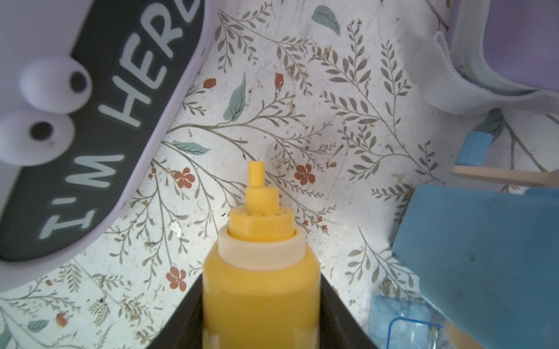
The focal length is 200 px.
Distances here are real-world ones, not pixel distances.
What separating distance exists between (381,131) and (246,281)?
0.399 feet

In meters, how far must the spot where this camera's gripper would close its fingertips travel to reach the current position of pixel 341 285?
0.073

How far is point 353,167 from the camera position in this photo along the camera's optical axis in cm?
13.3

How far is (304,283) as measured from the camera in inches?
2.58

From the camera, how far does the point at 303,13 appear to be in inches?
5.12

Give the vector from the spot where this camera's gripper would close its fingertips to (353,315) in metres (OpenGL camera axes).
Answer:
(0.030, 0.005, 0.029)

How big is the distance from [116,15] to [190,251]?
0.137 metres

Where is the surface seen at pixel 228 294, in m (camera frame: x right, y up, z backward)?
(-0.012, -0.035, -0.060)

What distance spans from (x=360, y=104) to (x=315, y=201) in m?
0.068

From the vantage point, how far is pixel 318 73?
13.1 centimetres

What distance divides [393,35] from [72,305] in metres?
0.316

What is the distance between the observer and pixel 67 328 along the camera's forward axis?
0.559 ft

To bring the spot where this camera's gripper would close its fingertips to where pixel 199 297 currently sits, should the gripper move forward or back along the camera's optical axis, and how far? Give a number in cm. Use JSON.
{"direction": "back", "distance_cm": 2.1}

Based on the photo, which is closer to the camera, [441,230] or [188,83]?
[441,230]

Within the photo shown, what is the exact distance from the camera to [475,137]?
0.108 metres

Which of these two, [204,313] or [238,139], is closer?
[204,313]

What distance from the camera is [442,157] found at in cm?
12.5

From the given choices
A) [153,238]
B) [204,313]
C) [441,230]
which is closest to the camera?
[204,313]

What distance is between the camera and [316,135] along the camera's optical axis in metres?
0.134

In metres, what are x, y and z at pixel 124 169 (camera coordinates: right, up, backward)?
(-0.088, 0.002, -0.123)

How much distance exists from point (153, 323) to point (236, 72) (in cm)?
19.7

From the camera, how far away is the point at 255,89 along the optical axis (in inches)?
5.41

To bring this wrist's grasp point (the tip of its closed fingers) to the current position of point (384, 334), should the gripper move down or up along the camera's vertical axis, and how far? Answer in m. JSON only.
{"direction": "down", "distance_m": 0.055}

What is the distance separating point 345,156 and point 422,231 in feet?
0.189

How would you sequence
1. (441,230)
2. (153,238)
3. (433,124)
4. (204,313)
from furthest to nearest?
(153,238) > (433,124) > (441,230) > (204,313)

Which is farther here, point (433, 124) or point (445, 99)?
point (433, 124)

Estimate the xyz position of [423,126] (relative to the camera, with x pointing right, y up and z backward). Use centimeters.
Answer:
(10.2, 2.8, -12.6)
